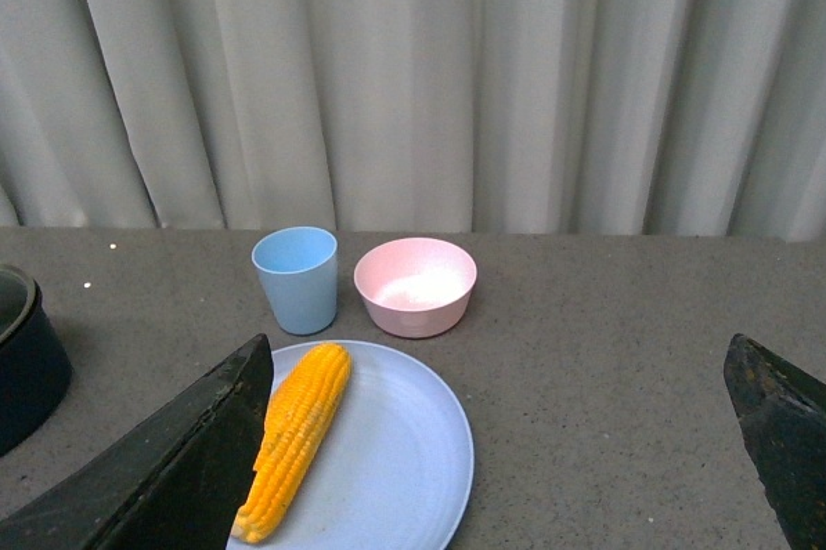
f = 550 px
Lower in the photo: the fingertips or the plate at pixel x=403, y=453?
the plate at pixel x=403, y=453
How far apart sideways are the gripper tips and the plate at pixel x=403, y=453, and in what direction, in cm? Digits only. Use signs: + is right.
-3.8
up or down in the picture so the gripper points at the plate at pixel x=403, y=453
down
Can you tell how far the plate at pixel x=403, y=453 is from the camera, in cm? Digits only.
40.7
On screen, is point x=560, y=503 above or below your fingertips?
below
